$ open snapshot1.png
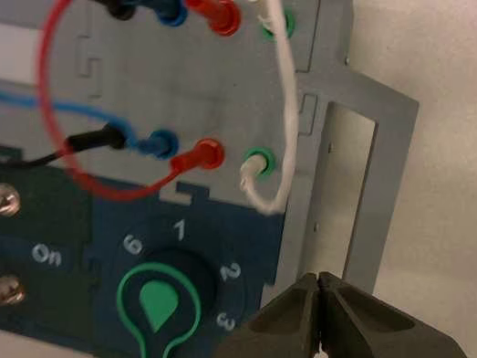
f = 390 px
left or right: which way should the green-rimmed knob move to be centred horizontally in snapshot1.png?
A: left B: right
B
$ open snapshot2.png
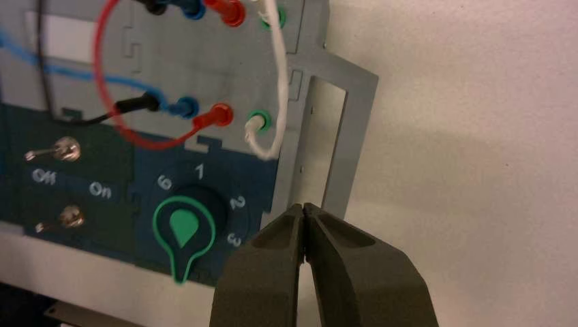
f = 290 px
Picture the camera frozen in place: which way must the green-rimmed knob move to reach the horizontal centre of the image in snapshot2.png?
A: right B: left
A
